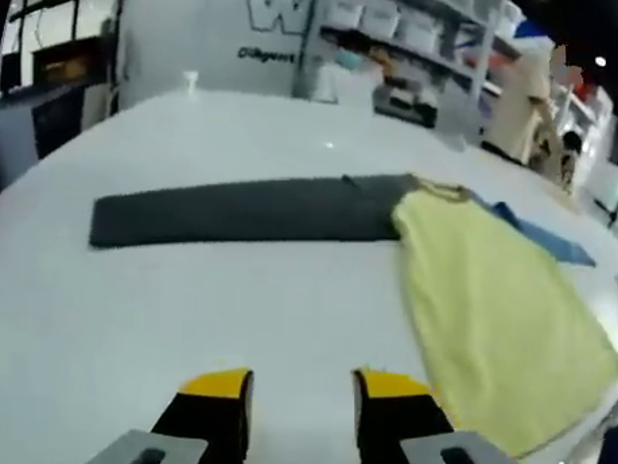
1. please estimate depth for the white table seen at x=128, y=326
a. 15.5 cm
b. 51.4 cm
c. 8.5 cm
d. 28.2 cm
a
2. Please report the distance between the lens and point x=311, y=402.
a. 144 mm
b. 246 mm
a
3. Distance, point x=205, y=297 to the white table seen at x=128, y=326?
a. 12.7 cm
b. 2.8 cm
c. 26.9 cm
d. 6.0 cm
d
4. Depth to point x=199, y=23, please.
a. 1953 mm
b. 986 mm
a
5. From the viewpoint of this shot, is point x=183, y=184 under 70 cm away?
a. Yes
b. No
a
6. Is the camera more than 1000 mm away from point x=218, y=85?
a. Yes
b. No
a
